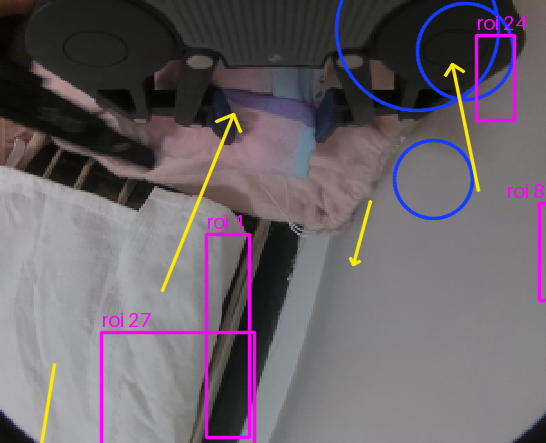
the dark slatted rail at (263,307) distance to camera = 432 millimeters
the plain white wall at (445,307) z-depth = 120 millimeters
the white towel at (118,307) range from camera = 280 millimeters
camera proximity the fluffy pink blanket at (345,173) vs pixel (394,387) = pixel (394,387)
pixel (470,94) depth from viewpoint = 120 millimeters
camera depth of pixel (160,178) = 346 millimeters
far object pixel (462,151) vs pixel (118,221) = pixel (118,221)
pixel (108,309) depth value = 281 millimeters
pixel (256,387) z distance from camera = 411 millimeters
